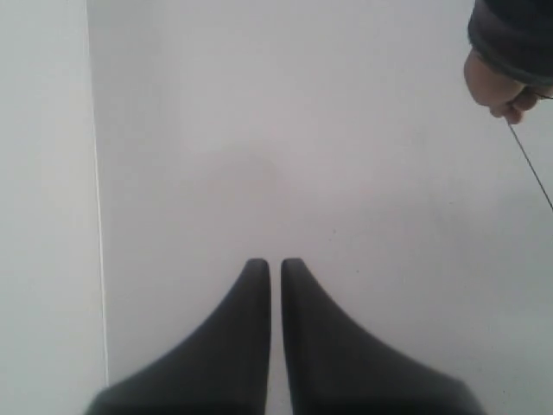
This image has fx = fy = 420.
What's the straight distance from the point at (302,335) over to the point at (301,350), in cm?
0.5cm
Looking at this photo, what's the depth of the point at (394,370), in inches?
2.4in
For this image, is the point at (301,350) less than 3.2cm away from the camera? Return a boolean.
false
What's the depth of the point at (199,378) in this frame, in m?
0.057m
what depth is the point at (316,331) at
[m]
0.076m
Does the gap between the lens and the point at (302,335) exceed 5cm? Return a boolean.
true
